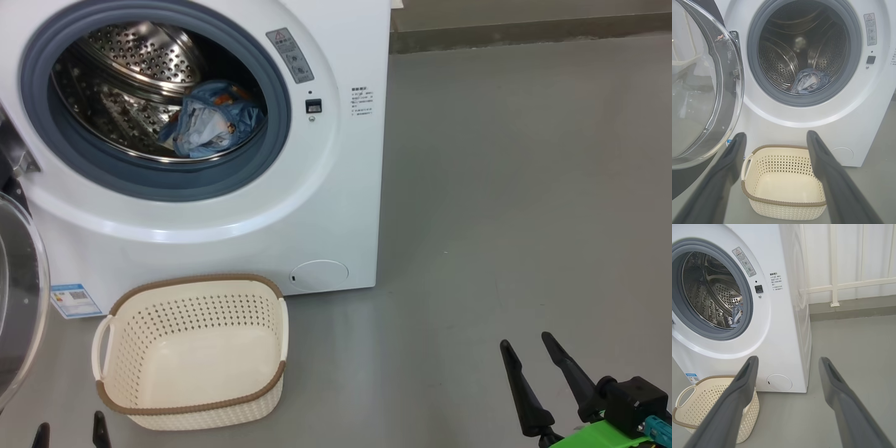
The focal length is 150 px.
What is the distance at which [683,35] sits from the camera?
244mm

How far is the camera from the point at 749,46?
419 mm

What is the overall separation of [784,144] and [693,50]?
42.7 centimetres

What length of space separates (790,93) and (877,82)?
26.6 cm

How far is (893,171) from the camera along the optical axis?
0.64m

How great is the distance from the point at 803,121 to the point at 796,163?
0.576 feet

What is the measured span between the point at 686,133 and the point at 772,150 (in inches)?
13.01

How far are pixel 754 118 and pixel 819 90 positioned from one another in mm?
246

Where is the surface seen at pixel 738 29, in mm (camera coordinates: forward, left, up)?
(399, 122, 224)

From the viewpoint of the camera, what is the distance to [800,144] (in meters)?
0.58

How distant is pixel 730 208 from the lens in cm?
50.1

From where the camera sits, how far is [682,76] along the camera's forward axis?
26.4 centimetres

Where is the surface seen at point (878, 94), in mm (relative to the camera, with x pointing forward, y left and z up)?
(455, -283, 51)

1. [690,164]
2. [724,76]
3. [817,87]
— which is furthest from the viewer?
[817,87]

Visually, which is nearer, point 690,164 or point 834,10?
point 690,164

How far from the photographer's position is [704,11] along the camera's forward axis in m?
0.23

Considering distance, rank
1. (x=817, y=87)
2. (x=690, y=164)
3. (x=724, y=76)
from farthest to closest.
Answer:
(x=817, y=87) → (x=724, y=76) → (x=690, y=164)

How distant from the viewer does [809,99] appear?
50.2 centimetres

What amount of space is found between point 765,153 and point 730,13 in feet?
1.51

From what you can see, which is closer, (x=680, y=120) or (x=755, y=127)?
(x=680, y=120)

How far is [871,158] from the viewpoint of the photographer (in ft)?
2.29

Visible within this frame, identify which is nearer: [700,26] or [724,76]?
[700,26]

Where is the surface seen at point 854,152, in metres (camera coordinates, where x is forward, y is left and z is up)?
(0.580, -0.268, -0.153)
